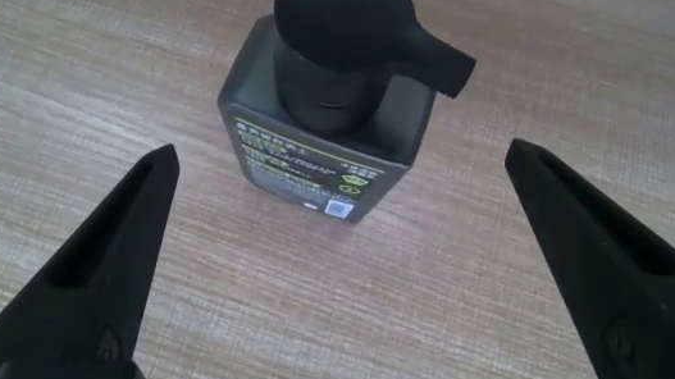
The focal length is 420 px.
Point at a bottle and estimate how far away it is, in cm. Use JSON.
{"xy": [342, 68], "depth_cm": 8.7}
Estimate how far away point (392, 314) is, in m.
0.196
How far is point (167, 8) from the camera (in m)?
0.236
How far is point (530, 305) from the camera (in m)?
0.200
